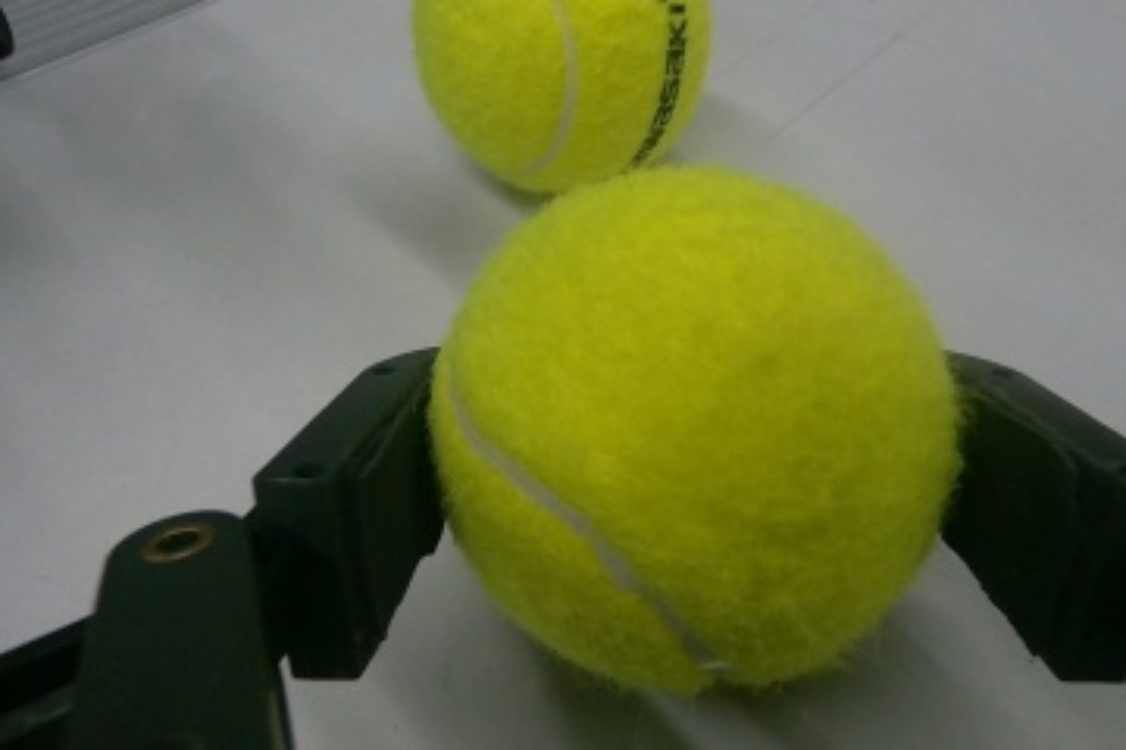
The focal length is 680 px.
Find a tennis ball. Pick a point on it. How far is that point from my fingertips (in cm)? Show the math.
Where the fingertips would meet: at (680, 427), depth ≈ 11.2 cm
Tennis ball: at (561, 79), depth ≈ 13.0 cm
Ahead = object depth - fingertip depth = 13.0 - 11.2 = 1.8 cm
Right of the fingertips ≈ -2.1 cm
Down from the fingertips ≈ -6.5 cm
Distance = √(ahead² + right² + down²) = √(1.8² + (-2.1)² + (-6.5)²) = 7.1 cm
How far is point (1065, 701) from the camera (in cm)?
10.0
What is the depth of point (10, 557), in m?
0.120
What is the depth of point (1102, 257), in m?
0.152
